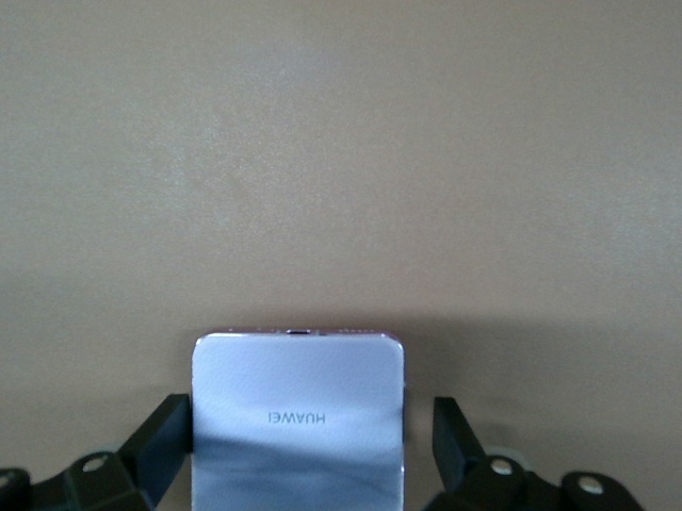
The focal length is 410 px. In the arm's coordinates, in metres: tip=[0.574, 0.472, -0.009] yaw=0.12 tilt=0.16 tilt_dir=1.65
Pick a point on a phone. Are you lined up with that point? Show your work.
Phone: at (296, 409)
Where the gripper would land: (316, 407)
Offset right in the picture ~ -0.005 m
Offset up in the picture ~ 0.008 m
Picture right, in the arm's axes = (cos(yaw), sin(yaw)) = (cos(0.12), sin(0.12)) = (0.993, 0.120)
Picture up, in the arm's axes = (-sin(yaw), cos(yaw)) = (-0.120, 0.993)
Move = offset right * picture right + offset up * picture up = -0.005 * (0.993, 0.120) + 0.008 * (-0.120, 0.993) = (-0.006, 0.007) m
New position = tip + move = (0.574, 0.472) + (-0.006, 0.007) = (0.568, 0.479) m
Distance to move = sqrt((-0.006)**2 + 0.007**2) = 0.009 m
Lined up (within 0.02 m)? 0.009 < 0.02, so yes
